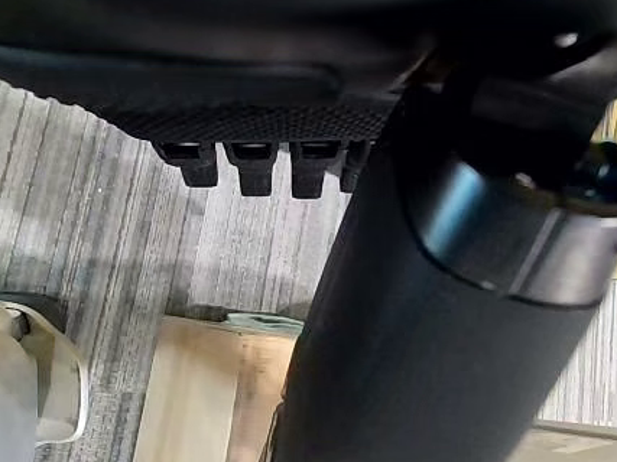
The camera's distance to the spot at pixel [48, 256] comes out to 43.2 cm.
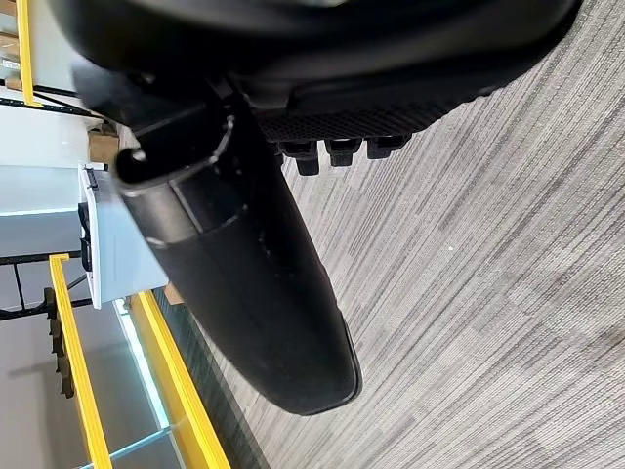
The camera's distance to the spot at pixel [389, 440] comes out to 78.2 cm.
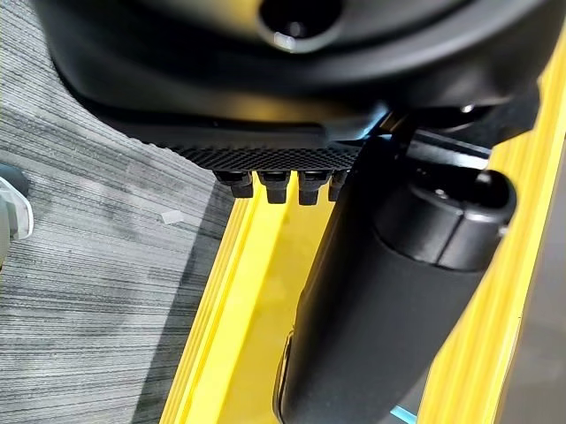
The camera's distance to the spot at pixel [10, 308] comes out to 43.6 cm.
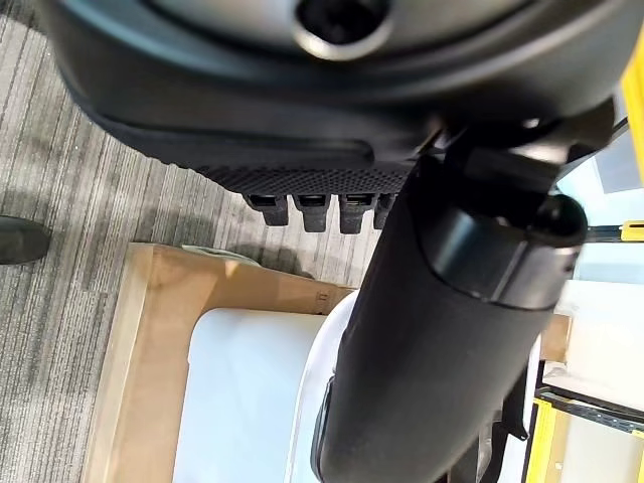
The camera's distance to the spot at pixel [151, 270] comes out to 36.8 cm.
